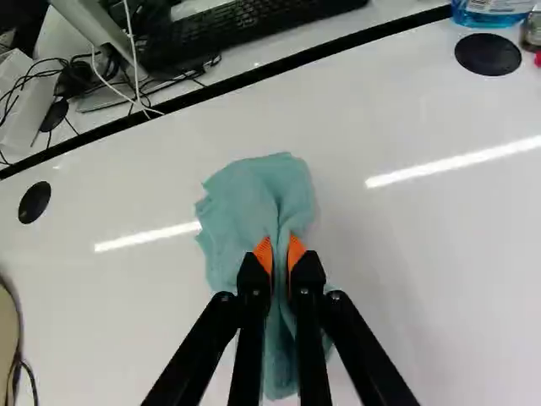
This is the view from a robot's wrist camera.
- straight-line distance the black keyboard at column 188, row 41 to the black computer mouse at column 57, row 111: 36.5 centimetres
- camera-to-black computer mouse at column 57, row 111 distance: 45.2 centimetres
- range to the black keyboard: 37.6 centimetres
